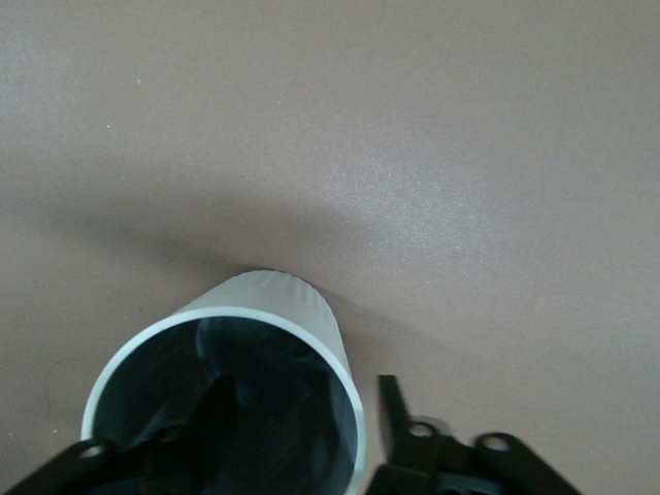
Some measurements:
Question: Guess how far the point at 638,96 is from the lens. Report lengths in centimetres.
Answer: ~19.4 centimetres

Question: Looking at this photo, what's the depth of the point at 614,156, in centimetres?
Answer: ~19.7 centimetres

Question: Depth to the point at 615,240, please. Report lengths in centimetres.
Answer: ~20.1 centimetres

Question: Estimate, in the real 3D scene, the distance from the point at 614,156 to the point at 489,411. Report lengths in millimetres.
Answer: ~145 millimetres

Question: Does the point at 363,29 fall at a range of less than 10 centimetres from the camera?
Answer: No

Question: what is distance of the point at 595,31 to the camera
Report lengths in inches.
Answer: ~7.5 inches

